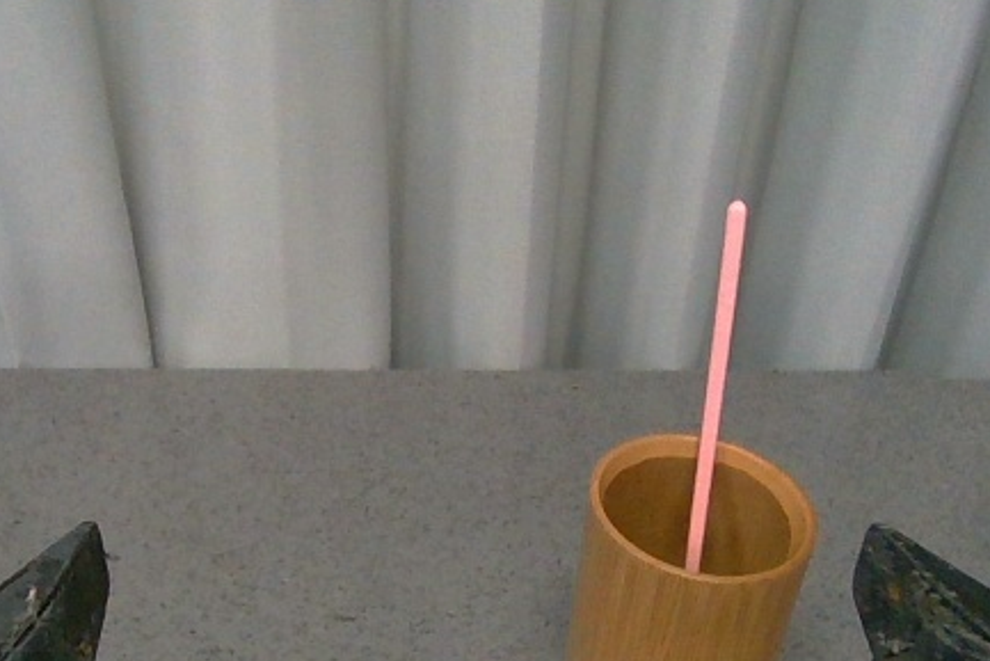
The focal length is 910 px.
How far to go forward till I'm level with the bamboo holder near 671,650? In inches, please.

around 5.9 in

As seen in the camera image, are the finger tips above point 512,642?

yes

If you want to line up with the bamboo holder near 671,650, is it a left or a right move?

right

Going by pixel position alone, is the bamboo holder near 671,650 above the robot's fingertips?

no

